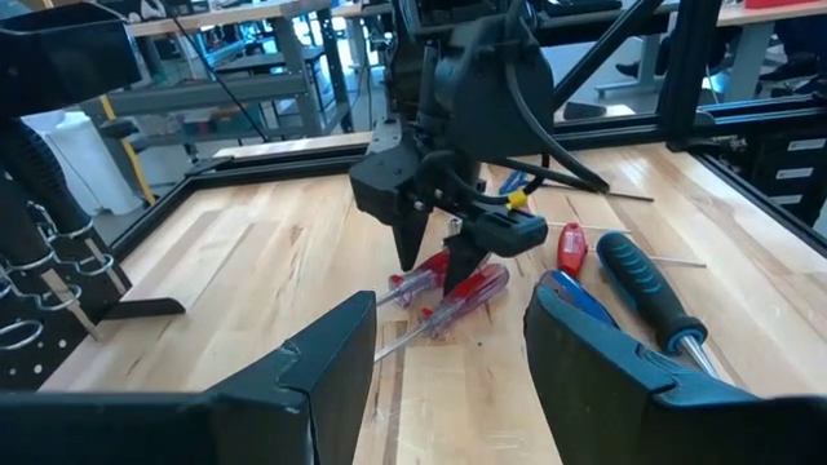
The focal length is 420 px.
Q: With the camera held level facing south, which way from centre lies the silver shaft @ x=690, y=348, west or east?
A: west
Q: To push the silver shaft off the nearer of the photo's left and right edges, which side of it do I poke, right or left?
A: left
